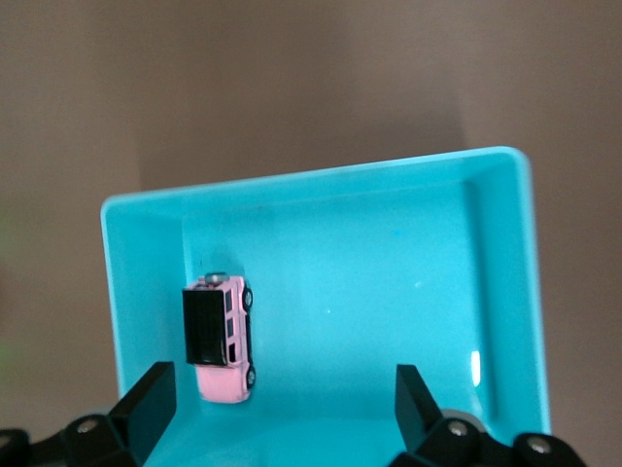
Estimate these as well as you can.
The width across the pink jeep toy works out to 2.4 inches.
The real-world length of the pink jeep toy comes to approximately 4.9 inches.
The pink jeep toy sits 13.0 inches from the camera.
